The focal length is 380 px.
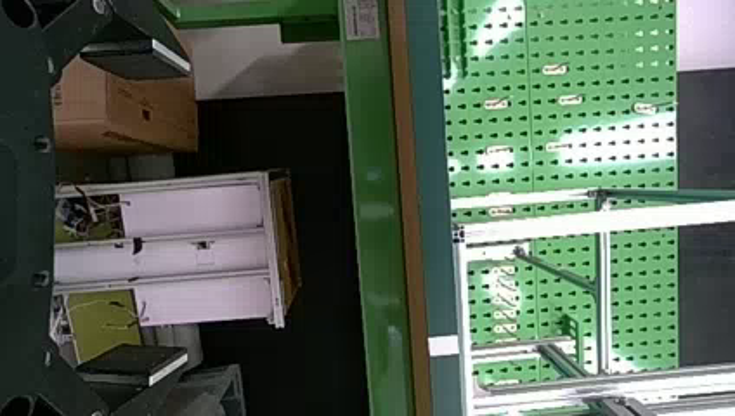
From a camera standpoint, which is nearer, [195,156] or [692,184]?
[195,156]

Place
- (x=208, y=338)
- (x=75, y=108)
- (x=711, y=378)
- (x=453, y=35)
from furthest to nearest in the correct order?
(x=208, y=338)
(x=453, y=35)
(x=75, y=108)
(x=711, y=378)

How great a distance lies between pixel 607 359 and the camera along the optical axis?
811 millimetres

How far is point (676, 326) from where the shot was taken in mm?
1294

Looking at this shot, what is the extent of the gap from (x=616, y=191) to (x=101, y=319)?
1153mm

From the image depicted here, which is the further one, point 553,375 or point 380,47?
point 553,375

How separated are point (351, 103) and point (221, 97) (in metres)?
0.961

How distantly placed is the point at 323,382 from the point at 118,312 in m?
0.723

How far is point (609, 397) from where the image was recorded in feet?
1.357

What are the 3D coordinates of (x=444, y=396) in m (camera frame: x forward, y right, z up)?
(0.361, 0.076, -0.180)

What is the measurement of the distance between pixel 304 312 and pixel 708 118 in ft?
5.176

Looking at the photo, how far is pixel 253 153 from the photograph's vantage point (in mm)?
1242

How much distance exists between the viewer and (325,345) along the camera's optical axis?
1304 millimetres

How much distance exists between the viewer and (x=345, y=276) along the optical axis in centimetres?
128.6

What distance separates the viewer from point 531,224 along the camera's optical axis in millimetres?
390

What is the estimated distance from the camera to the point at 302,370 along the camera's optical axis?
1.308 m

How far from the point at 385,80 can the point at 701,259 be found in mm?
1524

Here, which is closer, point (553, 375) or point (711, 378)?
point (711, 378)

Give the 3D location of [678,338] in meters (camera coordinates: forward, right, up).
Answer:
(1.380, 1.162, -0.477)

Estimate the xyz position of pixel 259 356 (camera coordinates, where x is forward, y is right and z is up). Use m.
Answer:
(1.296, -0.373, -0.506)

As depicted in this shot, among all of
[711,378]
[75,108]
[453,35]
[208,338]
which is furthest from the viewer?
[208,338]

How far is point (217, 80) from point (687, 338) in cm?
193.1

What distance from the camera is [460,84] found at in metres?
1.201
